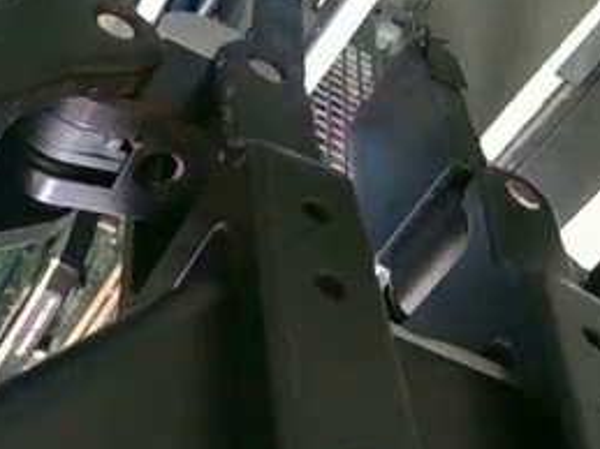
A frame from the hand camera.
Q: How far off is the surface at column 531, row 114 from the surface at column 306, row 172? Answer in a sentence.
A: The distance is about 4.5 inches.
Q: How far off is the surface at column 79, row 346 from the surface at column 577, row 373? Answer in a sentence.
A: The distance is about 1.8 inches.
Q: How far off is the surface at column 209, row 352 from the surface at column 515, row 260? Answer in a sentence.
A: The distance is about 1.8 inches.
Q: Identify whichever of the surface at column 531, row 114 and the surface at column 193, row 49 lies farther from the camera. Answer in a sentence.
A: That's the surface at column 531, row 114.
Q: Identify whichever of the surface at column 515, row 260 and the surface at column 79, row 346 lies farther from the camera. Answer in a sentence.
A: The surface at column 515, row 260 is more distant.
